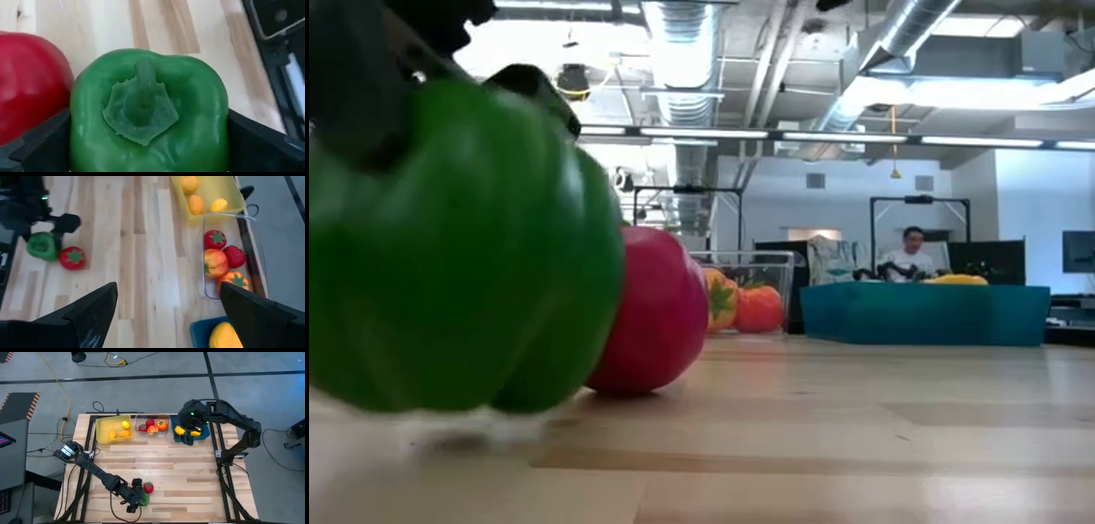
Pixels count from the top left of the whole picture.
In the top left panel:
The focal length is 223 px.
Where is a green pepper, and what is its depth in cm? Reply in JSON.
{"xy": [149, 123], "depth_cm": 8.5}
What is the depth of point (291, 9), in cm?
15.9
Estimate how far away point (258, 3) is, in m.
0.18
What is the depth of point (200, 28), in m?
0.19
